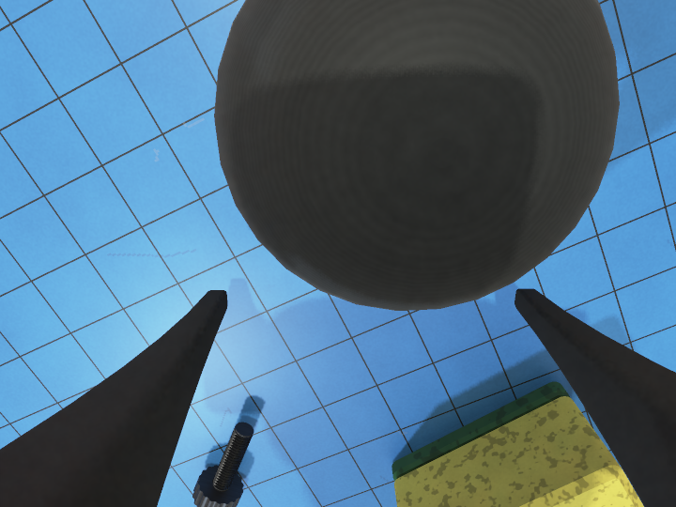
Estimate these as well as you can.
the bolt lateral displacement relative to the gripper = 4.2 centimeters to the left
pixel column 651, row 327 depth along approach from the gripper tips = 1.8 centimeters
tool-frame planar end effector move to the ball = 0.0 centimeters to the right; 4.3 centimeters up
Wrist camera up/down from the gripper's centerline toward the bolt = down
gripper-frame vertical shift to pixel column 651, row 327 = 1.8 centimeters down
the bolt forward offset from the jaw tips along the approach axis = 1.0 centimeters
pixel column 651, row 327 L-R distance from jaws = 8.2 centimeters to the right
